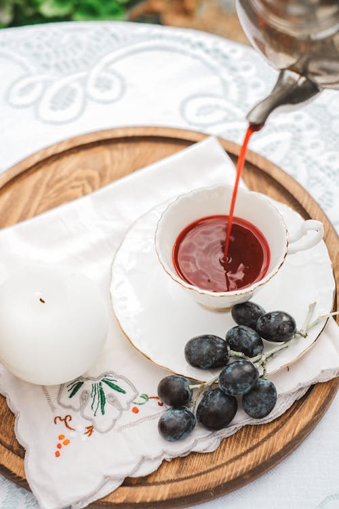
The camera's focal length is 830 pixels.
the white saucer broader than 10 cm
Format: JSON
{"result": true}
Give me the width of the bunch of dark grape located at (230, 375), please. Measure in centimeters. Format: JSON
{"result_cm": 6.5}
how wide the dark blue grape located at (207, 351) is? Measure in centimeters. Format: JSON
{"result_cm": 2.1}
